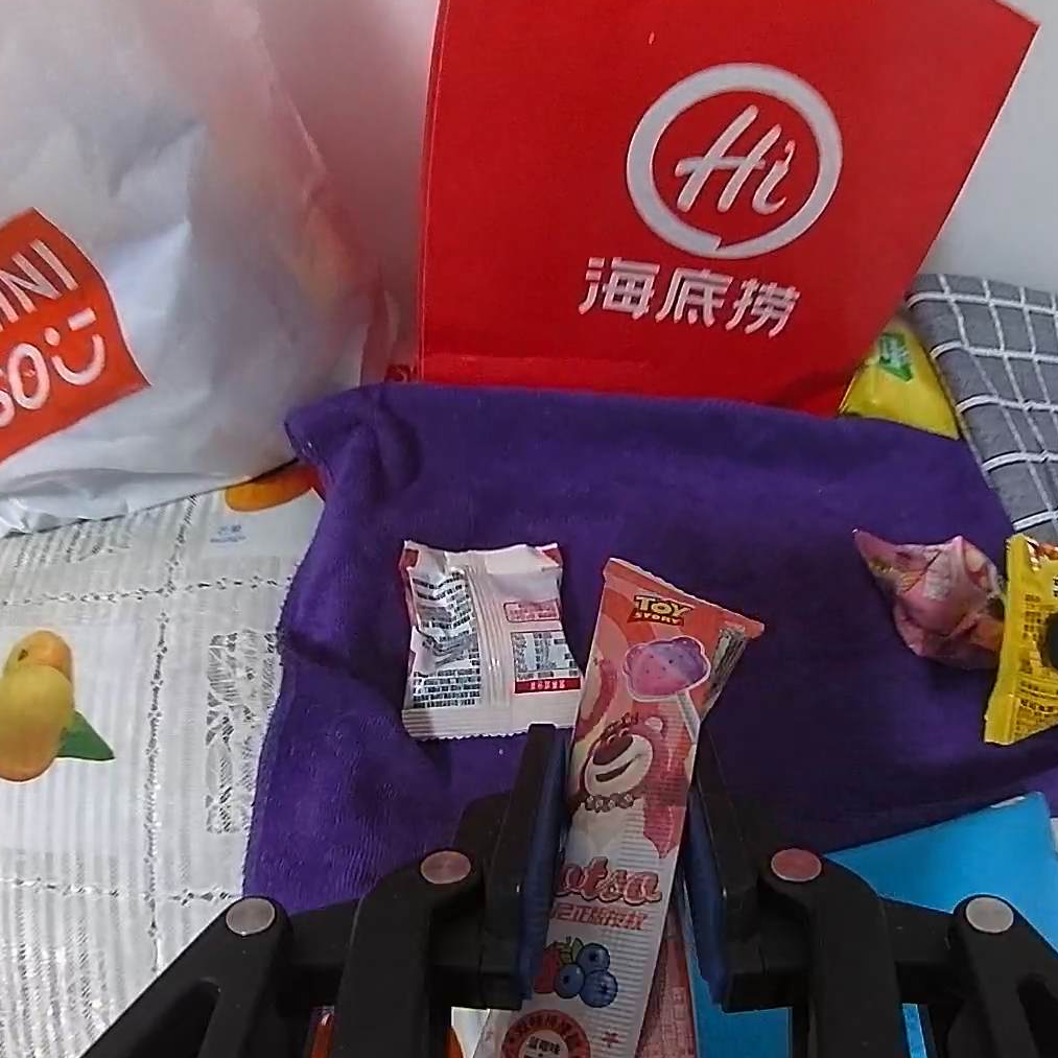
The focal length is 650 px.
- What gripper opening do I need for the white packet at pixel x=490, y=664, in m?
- around 0.054 m
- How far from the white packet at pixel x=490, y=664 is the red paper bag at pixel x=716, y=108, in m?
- around 0.211 m
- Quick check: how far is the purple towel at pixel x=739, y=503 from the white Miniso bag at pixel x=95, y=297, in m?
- around 0.289 m
